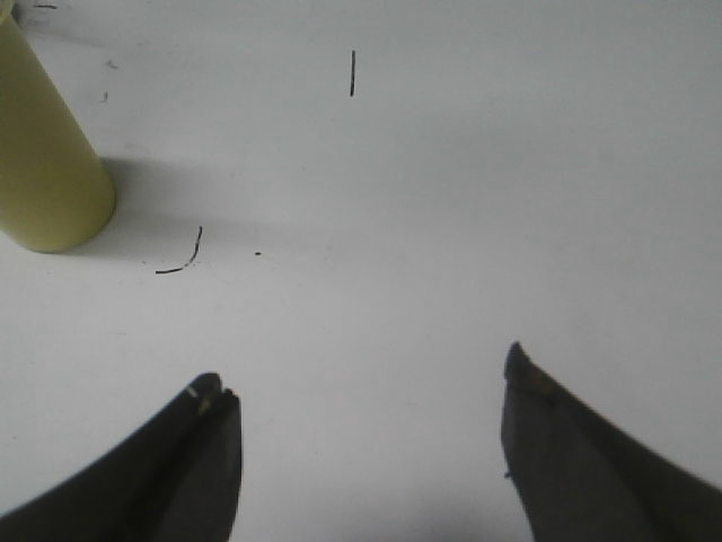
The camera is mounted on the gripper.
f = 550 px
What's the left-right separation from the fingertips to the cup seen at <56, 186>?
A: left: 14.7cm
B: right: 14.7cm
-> A
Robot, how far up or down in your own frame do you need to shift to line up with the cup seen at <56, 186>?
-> Up: 0.9cm.
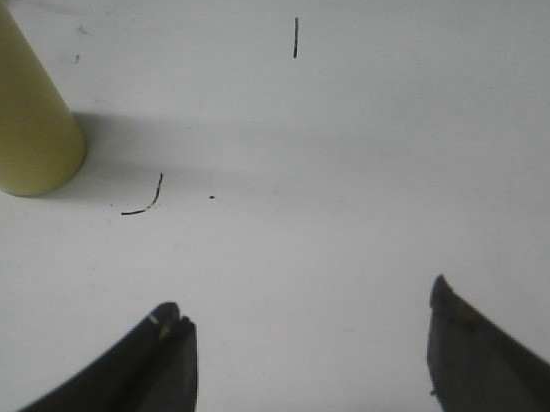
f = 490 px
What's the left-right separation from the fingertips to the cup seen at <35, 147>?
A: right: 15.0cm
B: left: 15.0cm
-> B
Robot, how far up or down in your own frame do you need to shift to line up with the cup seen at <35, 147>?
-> Up: 0.2cm.
